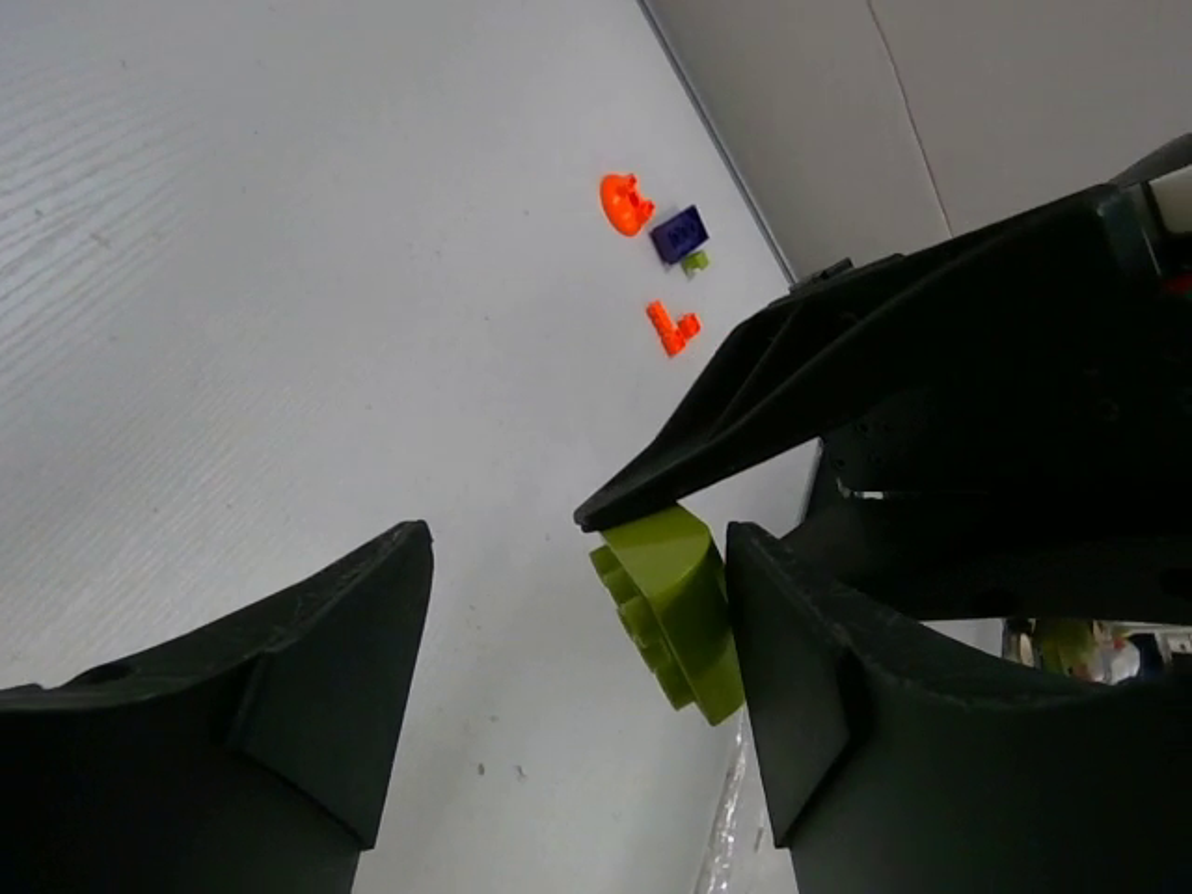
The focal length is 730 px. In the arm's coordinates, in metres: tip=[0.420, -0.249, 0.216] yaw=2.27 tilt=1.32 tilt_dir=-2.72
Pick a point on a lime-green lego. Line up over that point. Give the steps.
Lime-green lego: pixel (660, 567)
Spot straight below the gripper: (206, 607)
Error right in the picture ≈ 0.008 m
Error up in the picture ≈ -0.006 m (measured parallel to the ground, though from here the point appears above the landing spot)
Picture right, in the arm's axes = (cos(yaw), sin(yaw)) = (cos(2.27), sin(2.27)) = (-0.644, 0.765)
Picture up, in the arm's axes = (-sin(yaw), cos(yaw)) = (-0.765, -0.644)
Move = error right · picture right + error up · picture up = 0.008 · (-0.644, 0.765) + (-0.006) · (-0.765, -0.644) = (-0.001, 0.010) m
Goal = tip + move = (0.420, -0.249) + (-0.001, 0.010) = (0.419, -0.239) m
Length of the move = √((-0.001)² + 0.010²) = 0.010 m
Lined up before the move (within 0.02 m)? 0.010 < 0.02, so yes
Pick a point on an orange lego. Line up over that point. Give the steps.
Orange lego: pixel (626, 209)
Spot straight below the gripper: (206, 607)
Error right in the picture ≈ 0.243 m
Error up in the picture ≈ 0.306 m
Picture right, in the arm's axes = (cos(yaw), sin(yaw)) = (cos(2.27), sin(2.27)) = (-0.644, 0.765)
Picture up, in the arm's axes = (-sin(yaw), cos(yaw)) = (-0.765, -0.644)
Move = error right · picture right + error up · picture up = 0.243 · (-0.644, 0.765) + 0.306 · (-0.765, -0.644) = (-0.391, -0.011) m
Goal = tip + move = (0.420, -0.249) + (-0.391, -0.011) = (0.029, -0.260) m
Length of the move = √((-0.391)² + (-0.011)²) = 0.391 m
Lined up before the move (within 0.02 m)? 0.391 ≥ 0.02, so no
